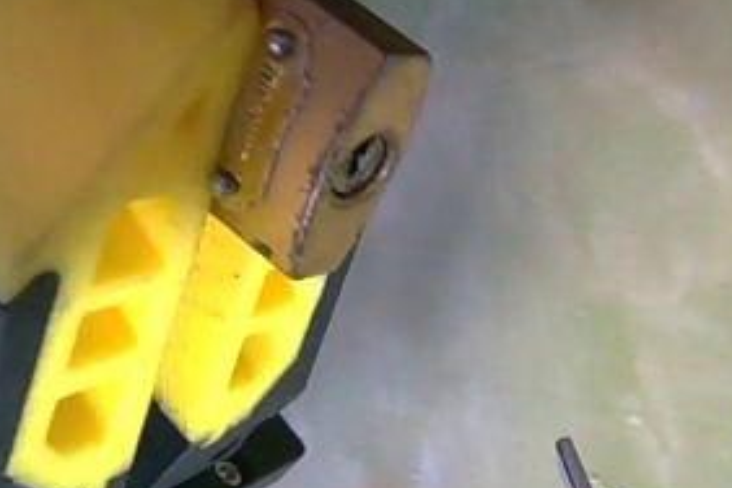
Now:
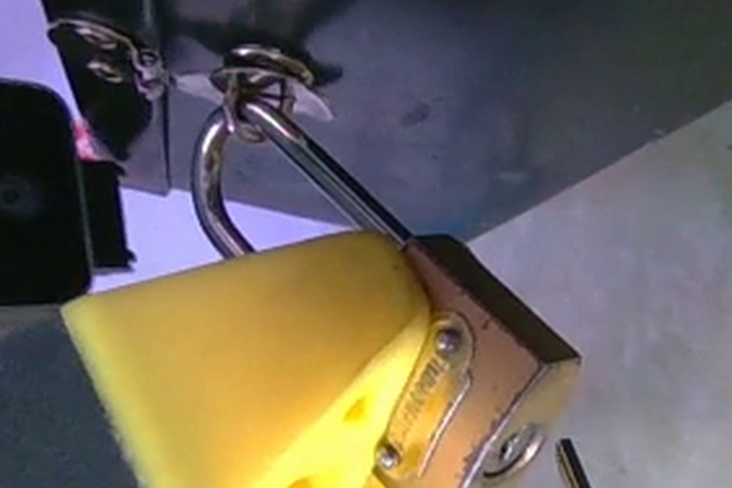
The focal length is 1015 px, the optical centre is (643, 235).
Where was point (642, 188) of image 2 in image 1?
out of view
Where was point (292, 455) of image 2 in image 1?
moved
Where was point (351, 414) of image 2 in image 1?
moved
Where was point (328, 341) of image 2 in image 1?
moved
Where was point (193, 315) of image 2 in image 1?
moved
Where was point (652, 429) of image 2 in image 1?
hidden
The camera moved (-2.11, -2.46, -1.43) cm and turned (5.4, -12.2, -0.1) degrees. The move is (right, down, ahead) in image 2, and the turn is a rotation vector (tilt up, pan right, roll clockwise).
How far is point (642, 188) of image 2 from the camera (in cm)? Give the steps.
Match in image 1: out of view, so can't triangulate
Depth by eye ≈ 26.6 cm
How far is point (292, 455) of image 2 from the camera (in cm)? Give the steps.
Match in image 1: it moved, so can't triangulate
Depth by eye ≈ 11.2 cm
